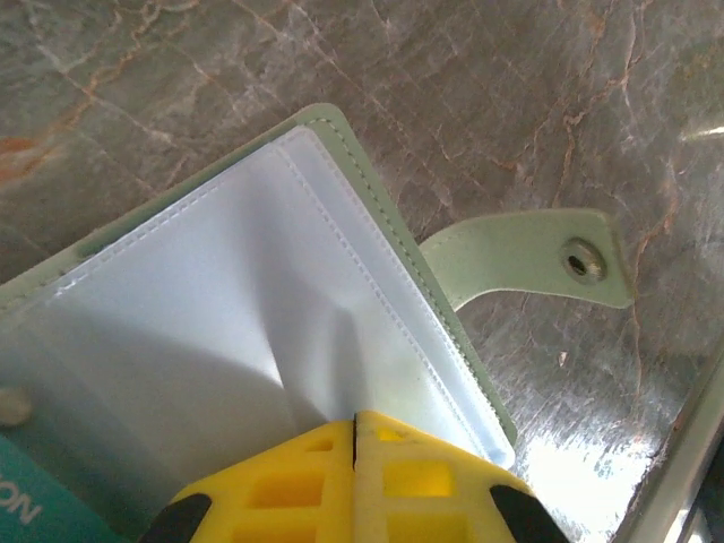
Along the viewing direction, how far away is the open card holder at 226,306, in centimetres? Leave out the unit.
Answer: 8.0
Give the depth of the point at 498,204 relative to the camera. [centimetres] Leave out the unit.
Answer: 13.3
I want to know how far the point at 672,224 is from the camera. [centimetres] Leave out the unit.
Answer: 20.1
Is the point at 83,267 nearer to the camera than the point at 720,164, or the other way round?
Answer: point at 83,267
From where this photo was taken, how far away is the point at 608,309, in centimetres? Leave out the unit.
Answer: 16.6
